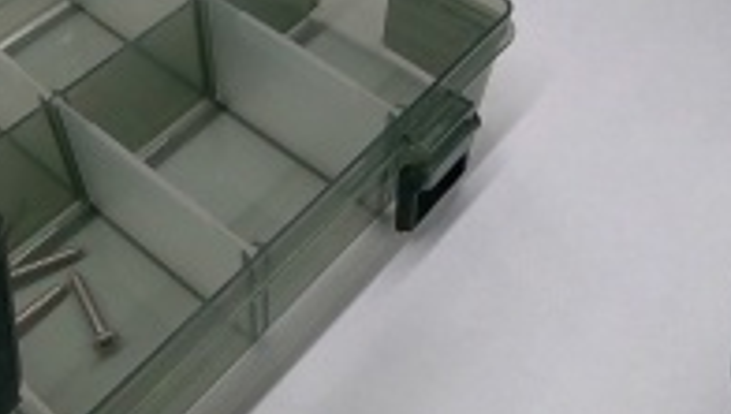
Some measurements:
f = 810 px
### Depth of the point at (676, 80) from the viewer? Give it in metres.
0.254 metres

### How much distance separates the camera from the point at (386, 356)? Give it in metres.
0.194 metres

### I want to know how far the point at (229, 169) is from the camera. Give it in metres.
0.219 metres

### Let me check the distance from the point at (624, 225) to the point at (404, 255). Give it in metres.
0.060 metres

